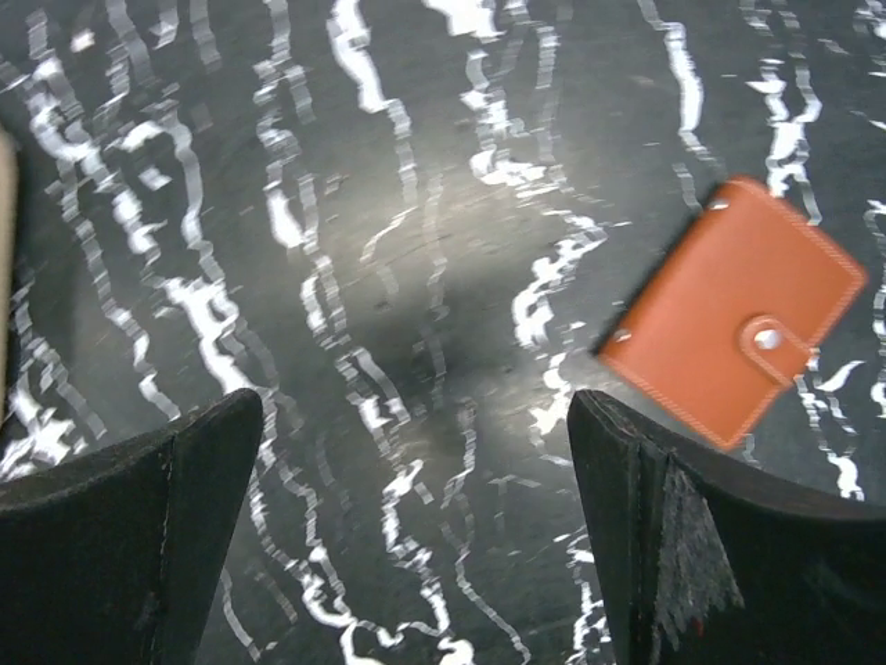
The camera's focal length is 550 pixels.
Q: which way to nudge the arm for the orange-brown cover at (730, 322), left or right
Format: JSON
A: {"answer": "right"}
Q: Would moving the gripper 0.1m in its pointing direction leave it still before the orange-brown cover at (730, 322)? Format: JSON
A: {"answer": false}
